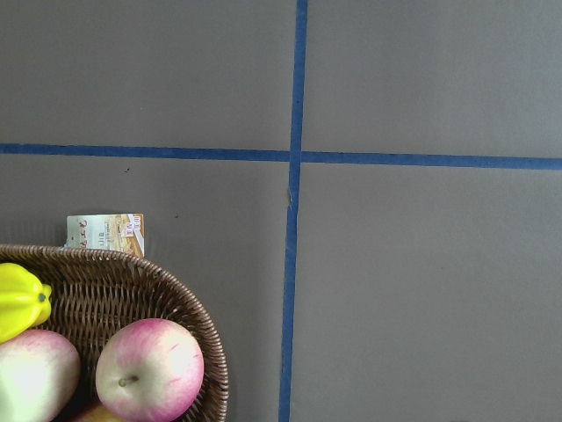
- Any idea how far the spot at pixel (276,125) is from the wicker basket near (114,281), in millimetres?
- 207 millimetres
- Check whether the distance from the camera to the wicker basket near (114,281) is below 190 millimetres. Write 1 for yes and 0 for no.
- 0
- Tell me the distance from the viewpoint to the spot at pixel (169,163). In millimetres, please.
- 382 millimetres
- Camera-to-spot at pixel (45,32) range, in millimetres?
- 391 millimetres
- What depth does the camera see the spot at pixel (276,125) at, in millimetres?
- 374 millimetres
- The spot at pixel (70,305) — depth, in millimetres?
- 380 millimetres
